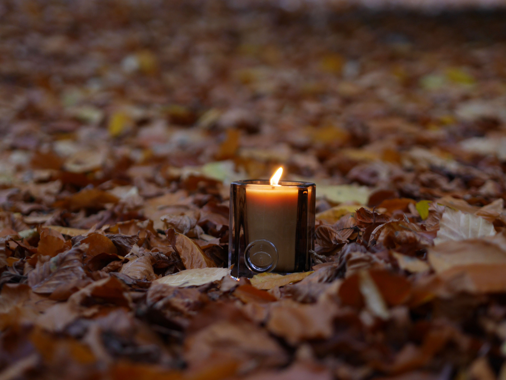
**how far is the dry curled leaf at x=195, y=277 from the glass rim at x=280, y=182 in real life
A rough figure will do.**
13cm.

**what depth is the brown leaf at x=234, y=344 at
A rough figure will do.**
50cm.

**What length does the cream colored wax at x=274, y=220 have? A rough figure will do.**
9cm.

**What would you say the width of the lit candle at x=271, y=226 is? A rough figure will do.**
9cm.

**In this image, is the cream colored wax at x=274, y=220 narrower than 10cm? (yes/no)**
Yes.

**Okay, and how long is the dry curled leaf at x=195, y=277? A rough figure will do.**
7cm.

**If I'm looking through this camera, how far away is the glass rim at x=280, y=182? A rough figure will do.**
68cm.

